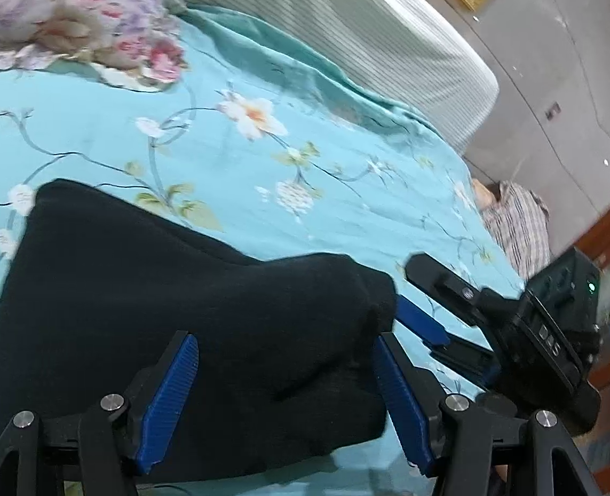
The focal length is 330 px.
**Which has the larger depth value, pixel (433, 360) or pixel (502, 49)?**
Pixel (502, 49)

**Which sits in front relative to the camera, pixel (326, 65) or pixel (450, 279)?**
Pixel (450, 279)

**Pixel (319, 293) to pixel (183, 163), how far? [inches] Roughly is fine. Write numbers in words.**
Eight inches

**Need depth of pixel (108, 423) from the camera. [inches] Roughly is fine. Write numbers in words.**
Two inches

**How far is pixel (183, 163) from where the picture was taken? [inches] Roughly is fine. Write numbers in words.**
Twelve inches

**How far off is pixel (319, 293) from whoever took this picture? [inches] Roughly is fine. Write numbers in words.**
Seven inches

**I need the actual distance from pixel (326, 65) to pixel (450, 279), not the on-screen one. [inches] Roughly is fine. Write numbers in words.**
Twenty-two inches

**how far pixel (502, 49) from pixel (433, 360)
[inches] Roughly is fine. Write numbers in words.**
Forty-six inches

